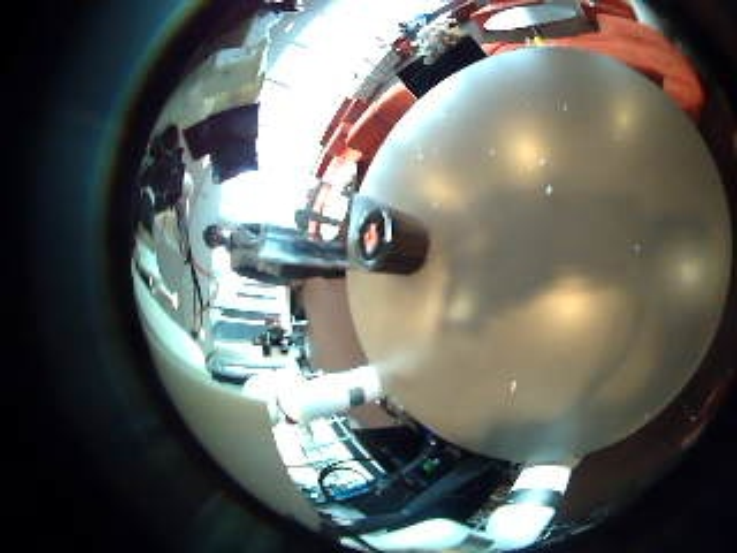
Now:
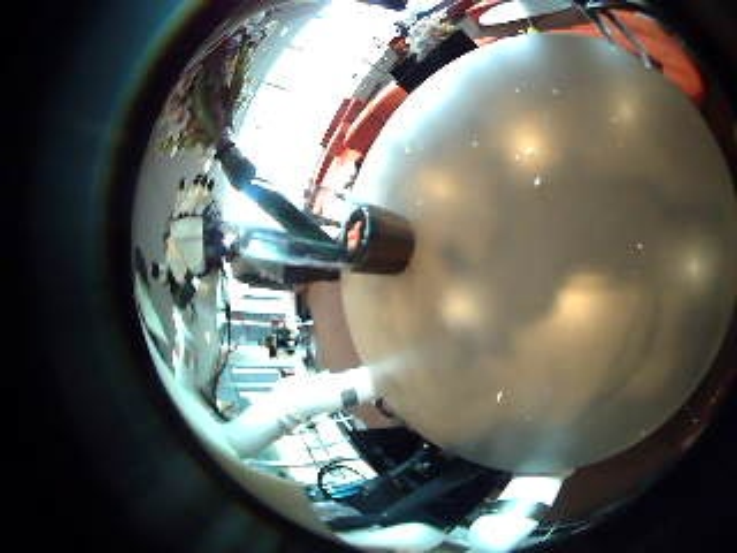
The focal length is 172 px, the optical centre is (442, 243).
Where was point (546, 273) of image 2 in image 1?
[551, 270]
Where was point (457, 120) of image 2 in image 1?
[465, 126]
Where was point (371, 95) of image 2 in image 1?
[373, 96]
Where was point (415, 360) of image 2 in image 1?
[422, 359]
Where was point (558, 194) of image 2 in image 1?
[562, 199]
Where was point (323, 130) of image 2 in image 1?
[323, 129]
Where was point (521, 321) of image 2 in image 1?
[528, 315]
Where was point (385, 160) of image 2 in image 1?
[392, 161]
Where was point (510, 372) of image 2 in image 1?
[517, 364]
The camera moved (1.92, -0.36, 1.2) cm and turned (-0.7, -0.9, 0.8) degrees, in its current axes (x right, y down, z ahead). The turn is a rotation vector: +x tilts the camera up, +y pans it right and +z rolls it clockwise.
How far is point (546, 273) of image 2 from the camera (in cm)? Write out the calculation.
Same point in image 1: (551, 270)
Lens distortion: too large to triangulate
Depth by eye ≈ 16.3 cm
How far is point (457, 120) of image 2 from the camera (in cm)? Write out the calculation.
Same point in image 1: (465, 126)
Lens distortion: too large to triangulate
Depth by eye ≈ 27.9 cm
